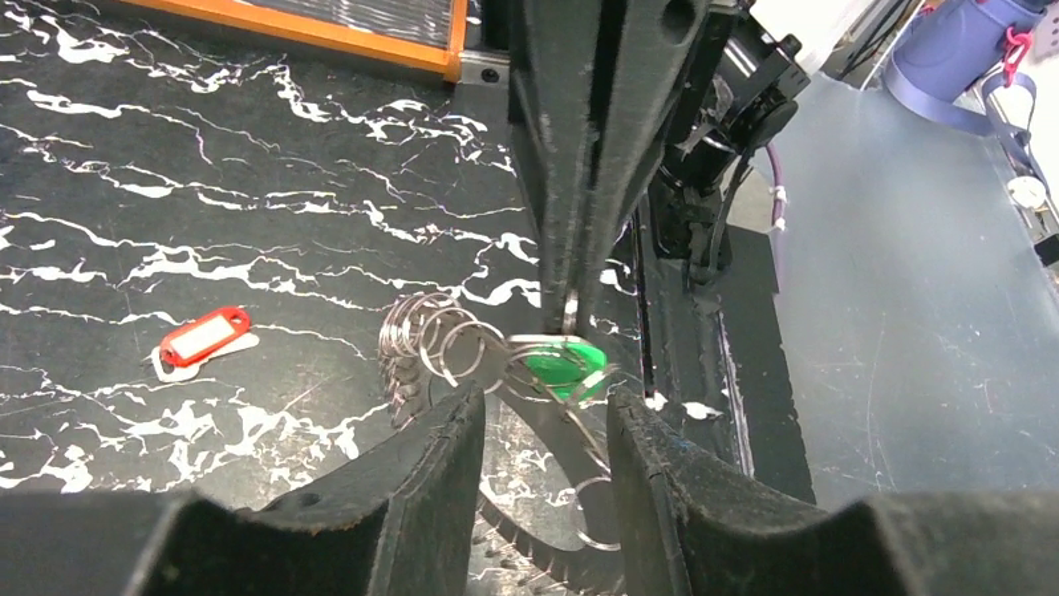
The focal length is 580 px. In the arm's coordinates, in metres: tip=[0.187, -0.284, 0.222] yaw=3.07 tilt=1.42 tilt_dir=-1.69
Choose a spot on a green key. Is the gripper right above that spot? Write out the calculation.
Green key: pixel (563, 365)
Where the gripper would land: (436, 535)
Offset right in the picture ≈ 0.006 m
Offset up in the picture ≈ 0.010 m
Picture right, in the arm's axes = (cos(yaw), sin(yaw)) = (cos(3.07), sin(3.07)) = (-0.997, 0.072)
Picture up, in the arm's axes = (-sin(yaw), cos(yaw)) = (-0.072, -0.997)
Move = offset right · picture right + offset up · picture up = 0.006 · (-0.997, 0.072) + 0.010 · (-0.072, -0.997) = (-0.007, -0.010) m
Goal = tip + move = (0.187, -0.284) + (-0.007, -0.010) = (0.180, -0.294) m
Length of the move = √((-0.007)² + (-0.010)²) = 0.012 m
Lined up (within 0.02 m)? 0.012 < 0.02, so yes
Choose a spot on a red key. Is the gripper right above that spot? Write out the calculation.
Red key: pixel (202, 336)
Where the gripper would land: (436, 535)
Offset right in the picture ≈ -0.145 m
Offset up in the picture ≈ 0.098 m
Picture right, in the arm's axes = (cos(yaw), sin(yaw)) = (cos(3.07), sin(3.07)) = (-0.997, 0.072)
Picture up, in the arm's axes = (-sin(yaw), cos(yaw)) = (-0.072, -0.997)
Move = offset right · picture right + offset up · picture up = -0.145 · (-0.997, 0.072) + 0.098 · (-0.072, -0.997) = (0.138, -0.108) m
Goal = tip + move = (0.187, -0.284) + (0.138, -0.108) = (0.325, -0.392) m
Length of the move = √(0.138² + (-0.108)²) = 0.175 m
Lined up (within 0.02 m)? 0.175 ≥ 0.02, so no
